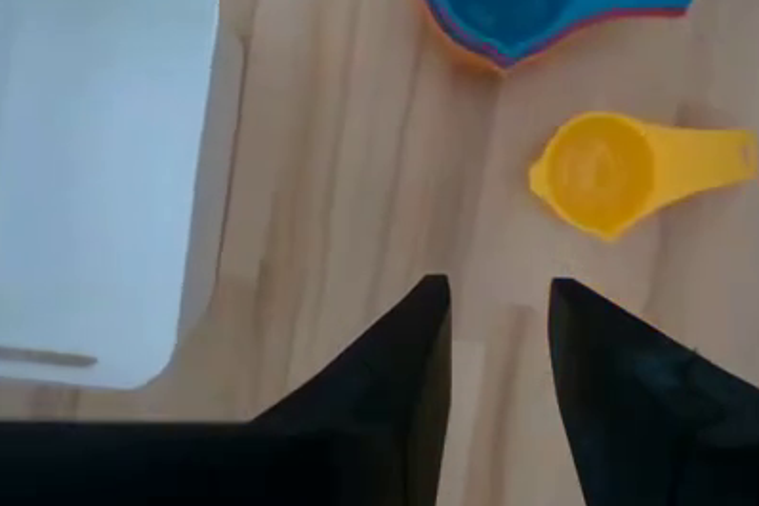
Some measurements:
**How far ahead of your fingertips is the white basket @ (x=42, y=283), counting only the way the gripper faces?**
approximately 204 mm

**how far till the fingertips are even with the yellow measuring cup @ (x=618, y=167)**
approximately 245 mm

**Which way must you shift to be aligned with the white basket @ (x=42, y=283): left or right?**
left

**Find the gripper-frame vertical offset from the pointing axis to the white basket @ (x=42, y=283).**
down: 101 mm

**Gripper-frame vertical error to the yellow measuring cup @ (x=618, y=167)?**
down: 46 mm

